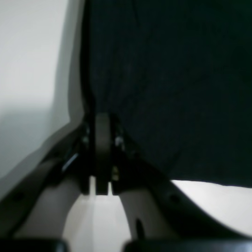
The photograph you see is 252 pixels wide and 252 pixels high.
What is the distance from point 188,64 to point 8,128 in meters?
0.132

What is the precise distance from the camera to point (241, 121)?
0.161 meters

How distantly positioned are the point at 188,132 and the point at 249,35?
0.108m

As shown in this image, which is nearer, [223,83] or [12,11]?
[12,11]

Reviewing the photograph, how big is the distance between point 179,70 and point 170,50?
0.016m

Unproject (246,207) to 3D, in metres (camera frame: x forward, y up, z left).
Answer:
(0.165, -0.065, -0.094)

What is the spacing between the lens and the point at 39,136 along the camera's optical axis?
110 mm

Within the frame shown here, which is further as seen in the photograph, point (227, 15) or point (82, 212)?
point (227, 15)

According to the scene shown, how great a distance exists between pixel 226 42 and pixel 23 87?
0.157 metres

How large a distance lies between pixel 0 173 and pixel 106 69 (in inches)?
3.59

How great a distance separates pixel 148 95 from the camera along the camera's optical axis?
0.135 meters

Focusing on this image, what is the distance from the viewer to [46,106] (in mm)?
113

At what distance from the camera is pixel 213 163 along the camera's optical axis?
0.148 metres

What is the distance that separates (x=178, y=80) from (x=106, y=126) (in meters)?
0.072

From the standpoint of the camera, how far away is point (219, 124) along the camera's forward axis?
15.4 centimetres

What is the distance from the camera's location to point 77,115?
12.0 centimetres

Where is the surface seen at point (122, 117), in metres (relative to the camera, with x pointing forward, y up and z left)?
(0.126, 0.005, 0.003)

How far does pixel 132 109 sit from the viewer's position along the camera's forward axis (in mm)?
130

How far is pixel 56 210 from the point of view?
0.240 feet

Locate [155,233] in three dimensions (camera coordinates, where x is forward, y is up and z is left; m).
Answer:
(0.064, -0.035, -0.009)
